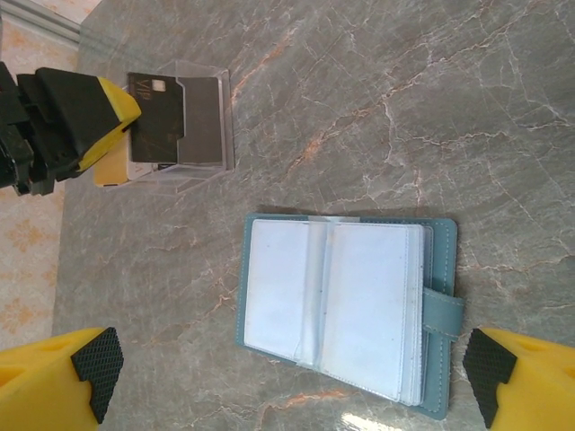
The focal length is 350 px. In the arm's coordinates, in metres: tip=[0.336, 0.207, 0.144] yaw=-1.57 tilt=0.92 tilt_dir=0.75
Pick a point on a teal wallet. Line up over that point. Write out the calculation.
Teal wallet: pixel (346, 298)
Where the gripper would land: (441, 309)
Error right in the image ≈ -0.056 m
Error up in the image ≈ 0.003 m
Image right, in the arm's axes = (cos(yaw), sin(yaw)) = (cos(-1.57), sin(-1.57)) = (0.001, -1.000)
Image up, in the arm's axes = (-sin(yaw), cos(yaw)) = (1.000, 0.001)
Move = error right × image right + error up × image up = -0.056 × (0.001, -1.000) + 0.003 × (1.000, 0.001) = (0.003, 0.056) m
Goal = tip + move = (0.336, 0.207) + (0.003, 0.056) = (0.339, 0.263) m
Length of the move = √(0.003² + 0.056²) = 0.056 m
Lined up before moving (within 0.02 m)? 0.056 ≥ 0.02, so no
